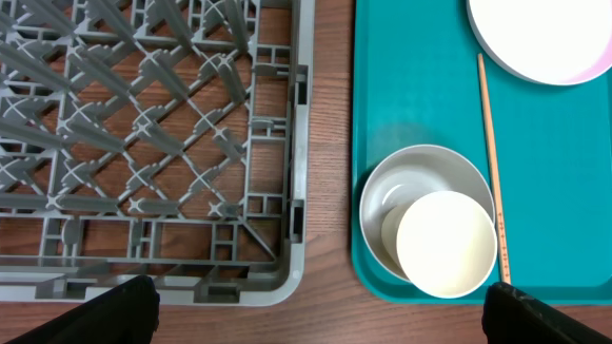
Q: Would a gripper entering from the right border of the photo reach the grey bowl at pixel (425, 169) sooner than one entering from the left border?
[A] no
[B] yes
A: [B] yes
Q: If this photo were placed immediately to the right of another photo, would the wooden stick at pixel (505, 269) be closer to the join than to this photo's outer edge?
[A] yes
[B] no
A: [B] no
